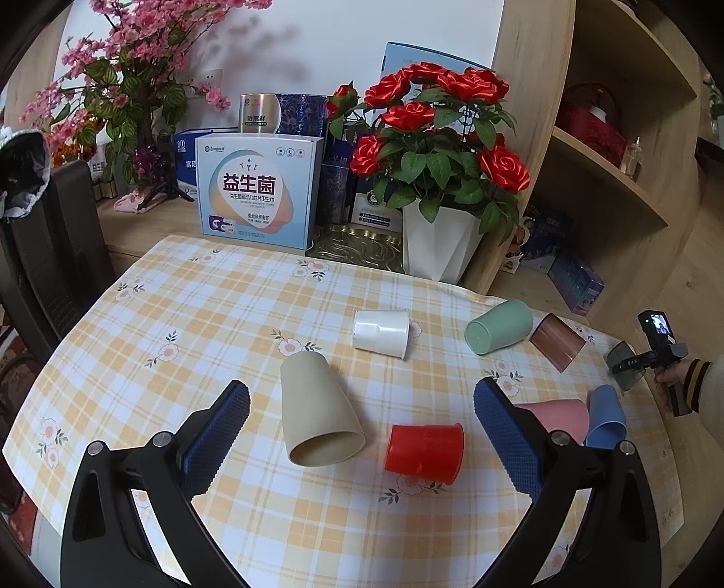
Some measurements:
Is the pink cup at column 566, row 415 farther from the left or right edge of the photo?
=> Left
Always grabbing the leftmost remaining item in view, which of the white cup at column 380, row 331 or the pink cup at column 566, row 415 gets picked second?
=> The pink cup
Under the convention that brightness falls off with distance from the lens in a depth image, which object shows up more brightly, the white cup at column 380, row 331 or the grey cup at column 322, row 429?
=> The grey cup
